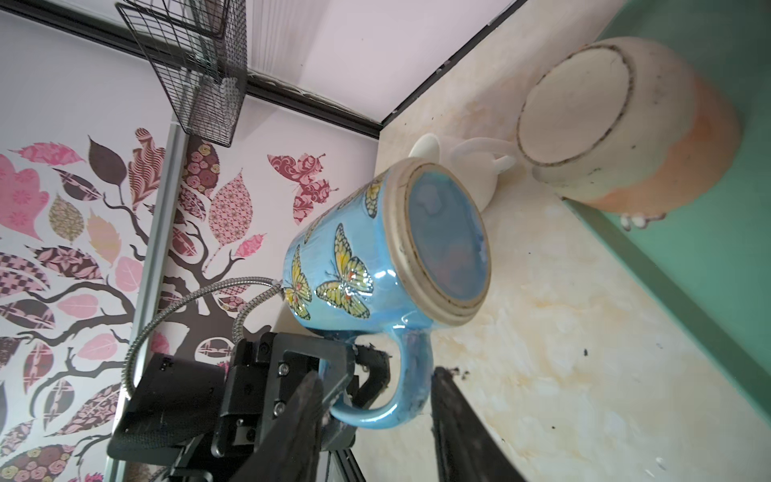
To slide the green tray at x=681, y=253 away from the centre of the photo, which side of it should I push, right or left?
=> left
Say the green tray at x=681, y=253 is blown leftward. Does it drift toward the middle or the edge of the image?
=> the middle
